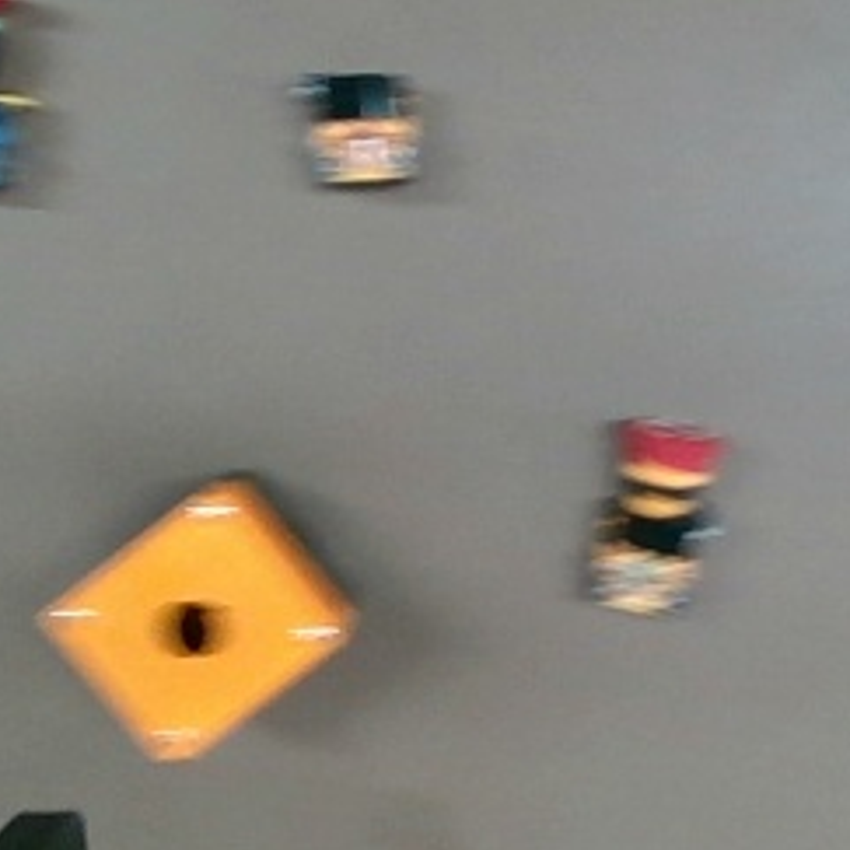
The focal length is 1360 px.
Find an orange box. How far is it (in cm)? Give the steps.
Pixel: (215, 610)
Opposite edges: (105, 697), (300, 544)
Size in the image = √((300 − 105)² + (697 − 544)²) = 248 px
Real size ≈ 8.9 cm
Depth = focal length × real size ÷ size in the image = 1360 × 8.9 ÷ 248 = 48.8 cm
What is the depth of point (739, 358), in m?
0.554
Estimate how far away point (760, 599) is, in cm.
56.5
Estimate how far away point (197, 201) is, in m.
0.537
